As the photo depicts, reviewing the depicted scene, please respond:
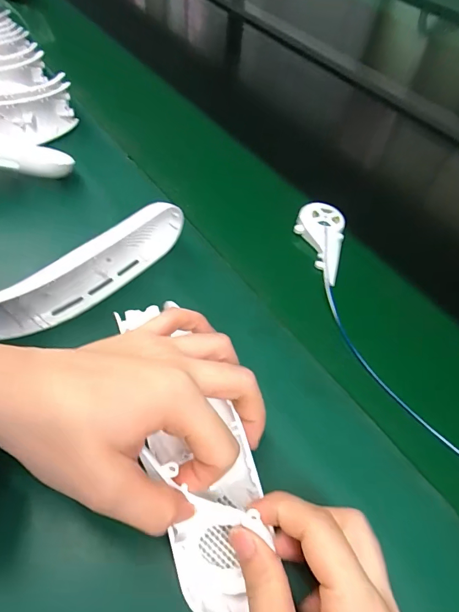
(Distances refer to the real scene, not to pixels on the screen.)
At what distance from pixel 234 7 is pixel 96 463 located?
0.913 metres

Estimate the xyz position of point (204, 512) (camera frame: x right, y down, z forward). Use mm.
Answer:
(-13, 104, 197)

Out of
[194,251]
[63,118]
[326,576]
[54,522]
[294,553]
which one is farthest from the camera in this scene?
[63,118]

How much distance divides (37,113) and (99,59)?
0.402 m

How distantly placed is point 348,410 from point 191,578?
0.478 feet

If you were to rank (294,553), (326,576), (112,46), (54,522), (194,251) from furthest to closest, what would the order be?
1. (112,46)
2. (194,251)
3. (54,522)
4. (294,553)
5. (326,576)

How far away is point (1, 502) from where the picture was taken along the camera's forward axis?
0.225 meters

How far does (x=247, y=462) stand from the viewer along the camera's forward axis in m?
0.218

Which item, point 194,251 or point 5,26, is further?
point 5,26

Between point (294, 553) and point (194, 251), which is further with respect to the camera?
point (194, 251)

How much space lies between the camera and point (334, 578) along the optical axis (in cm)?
15.9

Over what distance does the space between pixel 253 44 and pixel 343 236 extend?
0.587 meters

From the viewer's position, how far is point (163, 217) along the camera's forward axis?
13.43 inches

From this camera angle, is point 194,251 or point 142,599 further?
point 194,251

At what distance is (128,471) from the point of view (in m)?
0.166

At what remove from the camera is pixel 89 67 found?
0.770 meters

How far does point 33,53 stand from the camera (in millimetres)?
485

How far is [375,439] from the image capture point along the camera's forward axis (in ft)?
0.874

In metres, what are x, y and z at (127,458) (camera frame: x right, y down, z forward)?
(-0.044, 0.065, 0.167)

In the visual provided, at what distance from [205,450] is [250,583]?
0.064 meters

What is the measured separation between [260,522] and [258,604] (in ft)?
0.103

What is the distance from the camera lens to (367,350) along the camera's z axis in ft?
1.158

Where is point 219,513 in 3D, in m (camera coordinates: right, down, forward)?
(-0.005, 0.104, 0.196)
